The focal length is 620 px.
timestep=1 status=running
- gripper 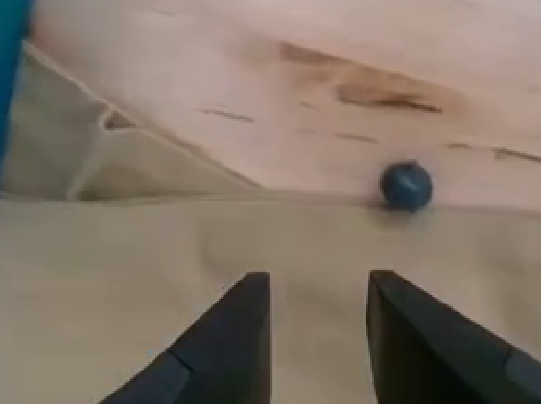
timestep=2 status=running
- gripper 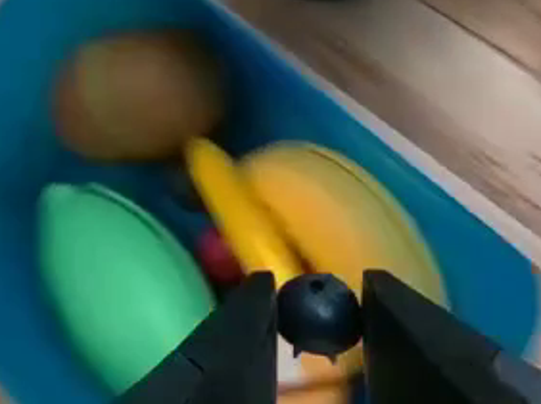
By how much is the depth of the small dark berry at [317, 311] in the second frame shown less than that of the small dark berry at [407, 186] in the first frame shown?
8.3 cm
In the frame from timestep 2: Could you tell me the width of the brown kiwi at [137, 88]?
Roughly 5.7 cm
